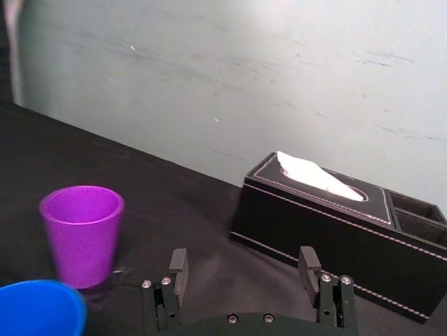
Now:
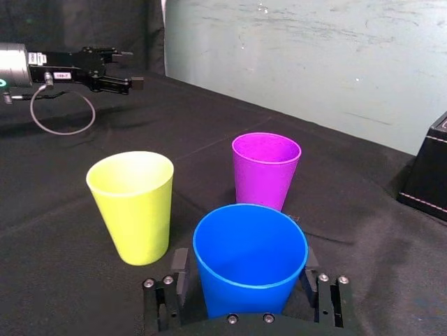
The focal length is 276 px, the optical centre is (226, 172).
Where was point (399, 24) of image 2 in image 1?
[244, 77]
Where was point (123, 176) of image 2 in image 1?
out of view
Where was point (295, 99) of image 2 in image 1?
[164, 133]
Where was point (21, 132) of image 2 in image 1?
out of view
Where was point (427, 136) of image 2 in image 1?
[244, 183]
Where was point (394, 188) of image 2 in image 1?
[228, 227]
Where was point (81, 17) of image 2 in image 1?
out of view
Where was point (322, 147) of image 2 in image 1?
[173, 188]
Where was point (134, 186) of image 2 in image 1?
out of view
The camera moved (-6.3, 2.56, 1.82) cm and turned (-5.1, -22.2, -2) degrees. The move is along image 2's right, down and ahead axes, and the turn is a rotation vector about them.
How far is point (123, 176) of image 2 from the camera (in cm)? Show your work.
In image 1: out of view, so can't triangulate
Estimated depth ≈ 23.3 cm
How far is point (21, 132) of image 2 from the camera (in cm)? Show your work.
In image 1: out of view, so can't triangulate
Estimated depth ≈ 44.8 cm
